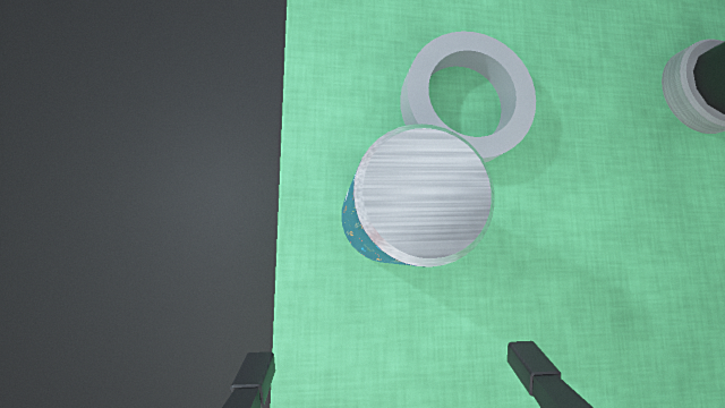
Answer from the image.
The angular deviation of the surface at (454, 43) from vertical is 90°.
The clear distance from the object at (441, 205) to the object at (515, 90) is 3 centimetres.
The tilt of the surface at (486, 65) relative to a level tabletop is 90°.
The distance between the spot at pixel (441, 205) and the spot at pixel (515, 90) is 17 centimetres.
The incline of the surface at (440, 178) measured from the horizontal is 0°.
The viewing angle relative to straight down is 11°.
